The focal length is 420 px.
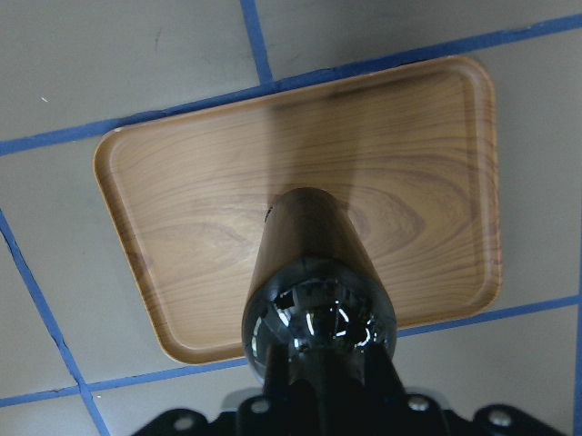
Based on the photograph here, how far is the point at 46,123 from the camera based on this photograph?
32.2 cm

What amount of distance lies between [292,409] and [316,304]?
0.068 m

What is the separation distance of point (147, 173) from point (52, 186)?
8.0cm

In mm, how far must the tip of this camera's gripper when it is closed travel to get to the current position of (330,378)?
7

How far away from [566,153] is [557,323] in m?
0.164

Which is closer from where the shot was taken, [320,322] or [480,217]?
[320,322]

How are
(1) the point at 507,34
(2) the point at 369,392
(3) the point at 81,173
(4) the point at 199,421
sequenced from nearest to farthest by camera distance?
(4) the point at 199,421
(2) the point at 369,392
(1) the point at 507,34
(3) the point at 81,173

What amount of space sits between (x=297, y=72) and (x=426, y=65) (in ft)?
0.309

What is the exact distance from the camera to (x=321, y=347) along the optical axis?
17.7 cm

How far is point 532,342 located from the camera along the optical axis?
40.0 cm

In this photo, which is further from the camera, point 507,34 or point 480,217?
point 480,217

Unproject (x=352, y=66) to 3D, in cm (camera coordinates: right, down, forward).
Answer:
(4.2, -11.1, 31.1)

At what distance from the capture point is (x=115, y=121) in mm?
322

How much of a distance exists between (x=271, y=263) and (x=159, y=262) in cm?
17.6

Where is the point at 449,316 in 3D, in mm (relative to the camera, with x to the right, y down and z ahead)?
(138, 89, 375)

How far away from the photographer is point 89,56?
0.306 m

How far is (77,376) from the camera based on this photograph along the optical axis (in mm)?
406

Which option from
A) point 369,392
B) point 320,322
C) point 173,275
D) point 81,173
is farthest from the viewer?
point 173,275

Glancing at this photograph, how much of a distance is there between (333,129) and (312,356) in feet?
0.652

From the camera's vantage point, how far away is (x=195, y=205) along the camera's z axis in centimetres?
34.5

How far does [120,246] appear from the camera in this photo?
1.176 ft

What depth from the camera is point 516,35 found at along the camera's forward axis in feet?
0.999

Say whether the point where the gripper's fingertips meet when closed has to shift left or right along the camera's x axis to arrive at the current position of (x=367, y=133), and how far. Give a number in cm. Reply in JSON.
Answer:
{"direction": "right", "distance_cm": 4.5}

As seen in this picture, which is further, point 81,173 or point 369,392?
point 81,173

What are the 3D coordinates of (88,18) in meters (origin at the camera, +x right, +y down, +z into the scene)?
(-0.146, -0.141, 0.297)

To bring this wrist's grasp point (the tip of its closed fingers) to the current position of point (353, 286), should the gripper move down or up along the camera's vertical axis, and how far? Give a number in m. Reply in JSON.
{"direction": "up", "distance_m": 0.026}

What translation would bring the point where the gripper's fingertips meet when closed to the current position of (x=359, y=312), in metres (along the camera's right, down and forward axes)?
(0.018, -0.015, 0.031)
